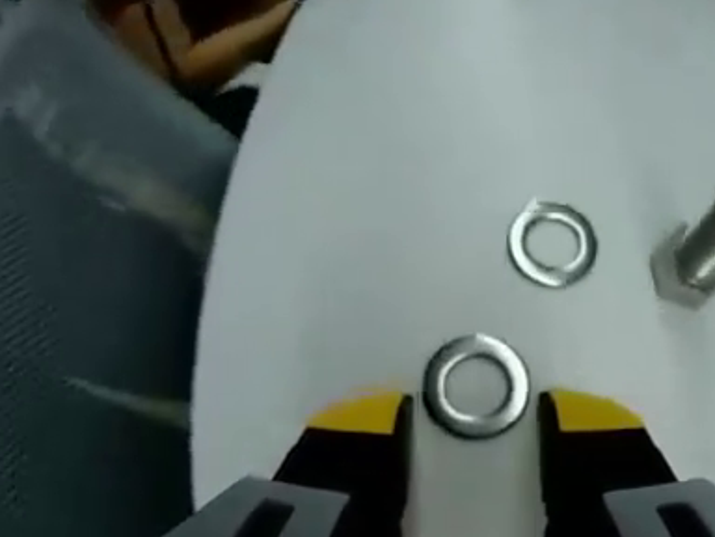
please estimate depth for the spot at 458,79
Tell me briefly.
Looks like 19.2 cm.
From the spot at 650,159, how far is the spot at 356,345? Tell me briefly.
Straight line: 15.3 cm.
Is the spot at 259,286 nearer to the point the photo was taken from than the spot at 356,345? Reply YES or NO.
NO
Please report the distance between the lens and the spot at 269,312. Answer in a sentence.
The camera is 16.4 cm from the spot at 269,312.
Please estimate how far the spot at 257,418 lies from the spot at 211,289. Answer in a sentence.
My estimate is 6.4 cm.
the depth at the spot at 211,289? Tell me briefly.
Maybe 17.8 cm.
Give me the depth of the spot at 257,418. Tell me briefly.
Estimated at 14.6 cm.
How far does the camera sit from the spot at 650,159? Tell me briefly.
Maybe 13.8 cm.
